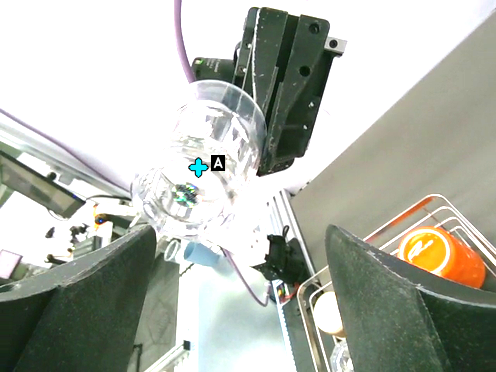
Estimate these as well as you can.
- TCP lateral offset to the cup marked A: left by 1.6 centimeters
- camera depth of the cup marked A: 12.3 centimeters
